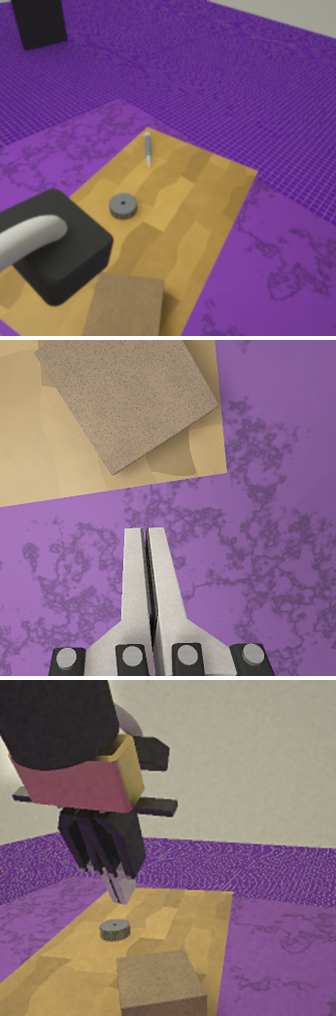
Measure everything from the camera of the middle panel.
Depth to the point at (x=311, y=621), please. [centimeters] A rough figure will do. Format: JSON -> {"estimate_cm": 32}
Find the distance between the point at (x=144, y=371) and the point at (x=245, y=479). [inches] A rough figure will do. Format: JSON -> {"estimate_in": 5}
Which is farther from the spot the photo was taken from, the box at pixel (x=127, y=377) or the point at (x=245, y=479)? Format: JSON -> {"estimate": "point at (x=245, y=479)"}
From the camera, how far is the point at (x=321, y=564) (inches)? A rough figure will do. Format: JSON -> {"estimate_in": 12}
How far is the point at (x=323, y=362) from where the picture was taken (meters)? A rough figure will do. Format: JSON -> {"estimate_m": 0.28}
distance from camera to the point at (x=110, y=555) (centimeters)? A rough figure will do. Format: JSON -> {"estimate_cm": 29}
